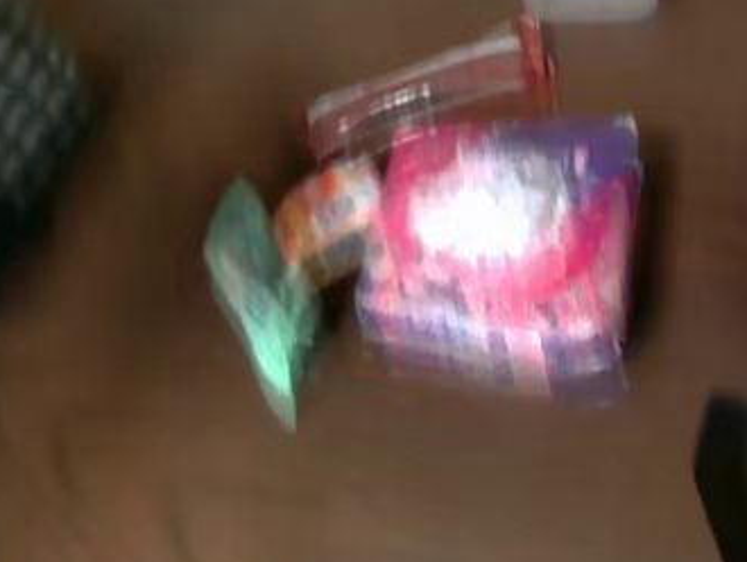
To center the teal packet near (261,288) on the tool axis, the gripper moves 1.1 in left and 5.8 in down.
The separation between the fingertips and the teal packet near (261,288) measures 12.7 in.
